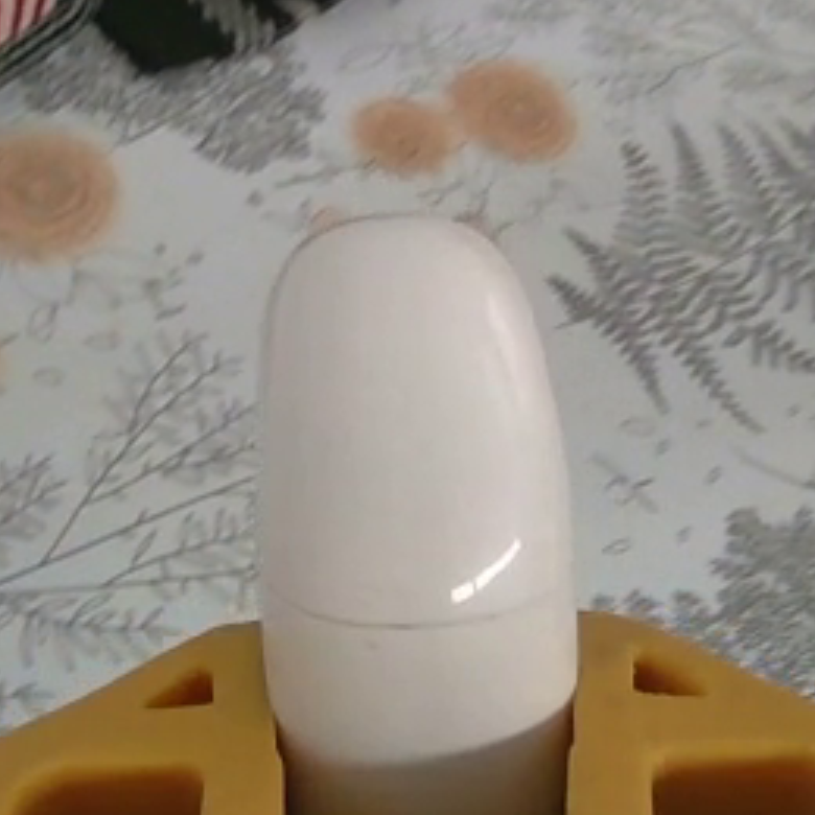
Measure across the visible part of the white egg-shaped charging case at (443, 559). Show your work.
Actual size ~ 1.9 cm
Edge pixels: (262, 567), (572, 554)
Apparent size = sqrt((572 - 262)**2 + (567 - 554)**2) = 310 px
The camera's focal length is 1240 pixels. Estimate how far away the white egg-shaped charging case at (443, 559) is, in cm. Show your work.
Distance from the camera = focal length * actual size / apparent size = 1240 * 1.9 / 310 = 7.6 cm
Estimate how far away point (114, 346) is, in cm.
29.7
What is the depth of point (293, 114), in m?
0.356
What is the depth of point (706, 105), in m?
0.412
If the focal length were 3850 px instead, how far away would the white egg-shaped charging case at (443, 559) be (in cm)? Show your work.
Distance from the camera = focal length * actual size / apparent size = 3850 * 1.9 / 310 = 23.6 cm
